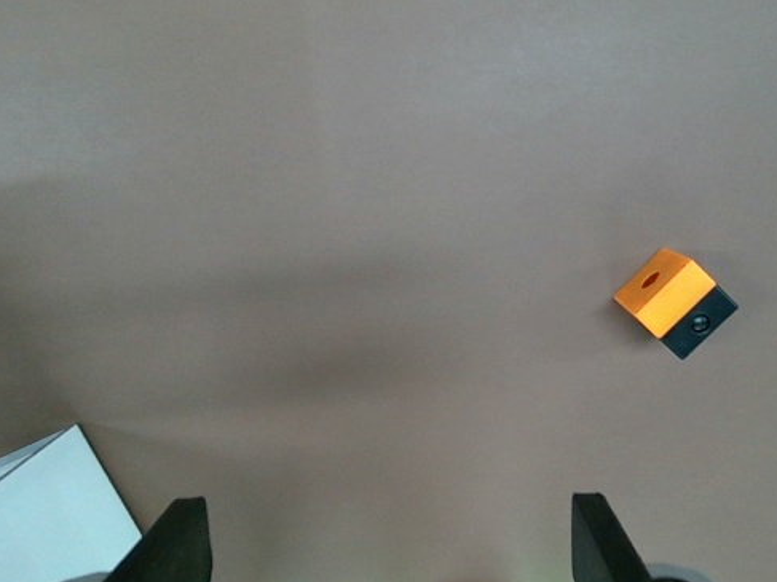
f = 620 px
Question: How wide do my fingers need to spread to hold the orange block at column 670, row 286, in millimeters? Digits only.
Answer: 70

